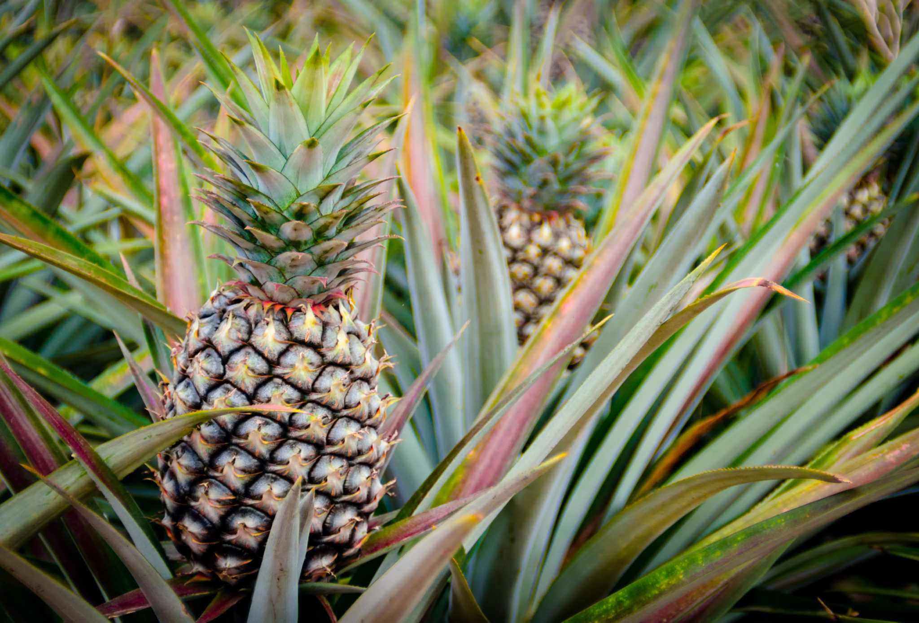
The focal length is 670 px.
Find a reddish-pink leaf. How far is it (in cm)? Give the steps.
Pixel: (562, 334)
Endpoints: (457, 496), (714, 119)
Size in pixels = sqrt((714 - 457)**2 + (496 - 119)**2) = 456 px
Physical size ~ 31.6 cm
Depth = focal length * physical size / size in pixels = 670 * 31.6 / 456 = 46.4 cm
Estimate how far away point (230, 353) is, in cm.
37.6
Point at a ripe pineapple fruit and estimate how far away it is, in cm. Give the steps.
Pixel: (282, 328)
Endpoints: (249, 578), (315, 45)
Size in pixels = sqrt((315 - 249)**2 + (578 - 45)**2) = 537 px
Physical size ~ 30.6 cm
Depth = focal length * physical size / size in pixels = 670 * 30.6 / 537 = 38.2 cm
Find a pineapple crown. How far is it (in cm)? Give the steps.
Pixel: (297, 177)
Endpoints: (290, 305), (317, 39)
Size in pixels = sqrt((317 - 290)**2 + (305 - 39)**2) = 267 px
Physical size ~ 15.4 cm
Depth = focal length * physical size / size in pixels = 670 * 15.4 / 267 = 38.6 cm
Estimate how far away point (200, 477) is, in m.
0.38
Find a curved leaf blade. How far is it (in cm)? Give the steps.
Pixel: (482, 282)
Endpoints: (460, 128), (473, 417)
Size in pixels = sqrt((473 - 460)**2 + (417 - 128)**2) = 289 px
Physical size ~ 21.3 cm
Depth = focal length * physical size / size in pixels = 670 * 21.3 / 289 = 49.4 cm
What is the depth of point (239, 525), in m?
0.38
